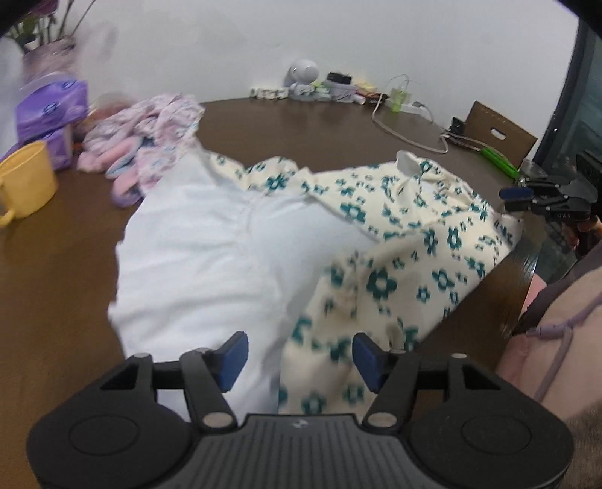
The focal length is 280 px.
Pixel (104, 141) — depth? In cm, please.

34.0

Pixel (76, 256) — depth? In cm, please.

21.4

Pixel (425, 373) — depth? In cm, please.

8.7

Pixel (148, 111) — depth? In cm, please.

31.6

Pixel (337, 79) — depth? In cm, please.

75.5

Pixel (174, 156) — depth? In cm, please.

30.4

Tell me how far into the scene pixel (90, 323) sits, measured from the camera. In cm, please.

17.5

